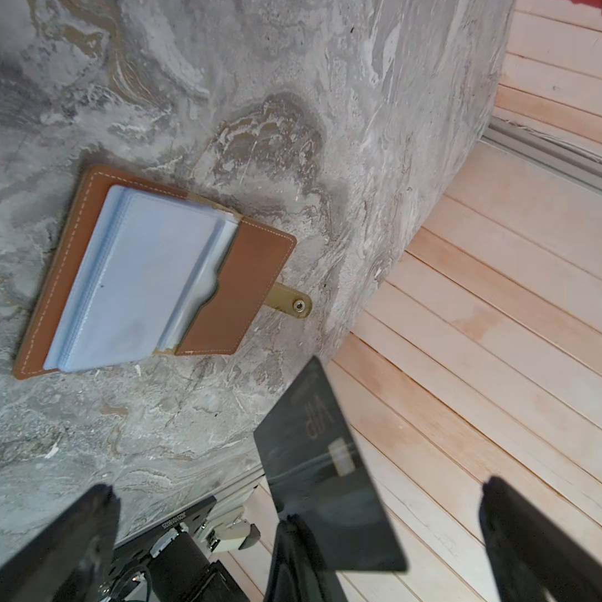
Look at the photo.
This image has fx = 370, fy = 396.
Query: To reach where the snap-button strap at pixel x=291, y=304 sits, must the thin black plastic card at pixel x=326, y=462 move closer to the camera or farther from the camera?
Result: farther
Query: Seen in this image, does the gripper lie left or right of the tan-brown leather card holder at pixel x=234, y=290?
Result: right
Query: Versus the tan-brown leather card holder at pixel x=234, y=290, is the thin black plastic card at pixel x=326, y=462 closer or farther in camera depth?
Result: closer
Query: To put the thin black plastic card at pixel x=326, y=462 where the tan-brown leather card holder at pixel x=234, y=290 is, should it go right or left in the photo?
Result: left
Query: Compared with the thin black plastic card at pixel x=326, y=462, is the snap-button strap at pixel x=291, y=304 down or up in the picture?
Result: up
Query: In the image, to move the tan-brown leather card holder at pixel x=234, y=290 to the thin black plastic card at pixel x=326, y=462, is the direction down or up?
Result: down
